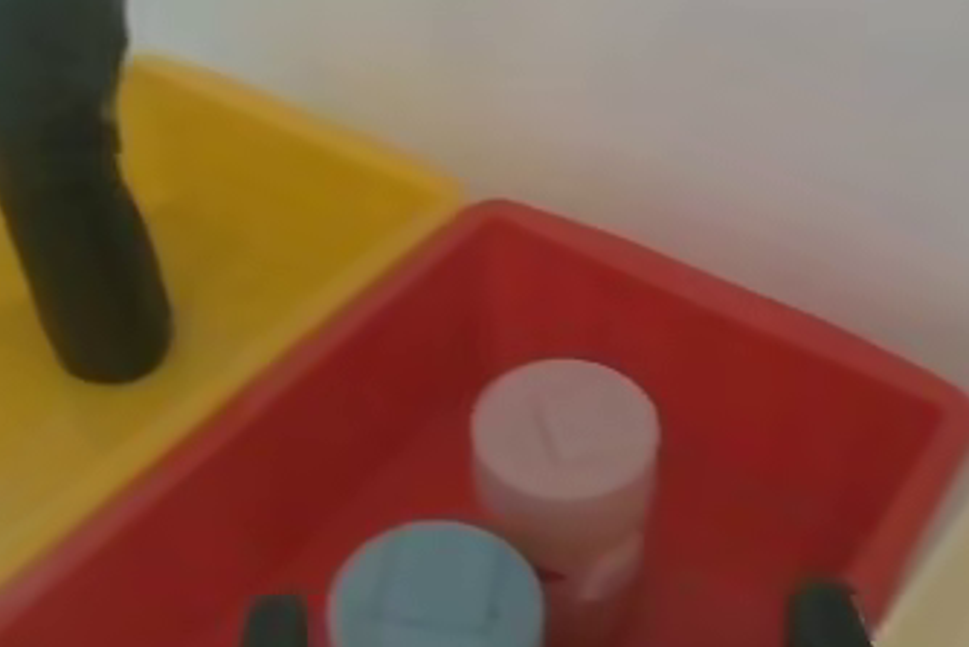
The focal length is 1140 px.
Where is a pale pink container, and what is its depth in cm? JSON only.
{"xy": [567, 433], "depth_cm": 31.1}
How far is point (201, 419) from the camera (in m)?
0.34
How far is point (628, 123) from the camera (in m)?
0.45
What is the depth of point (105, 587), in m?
0.32
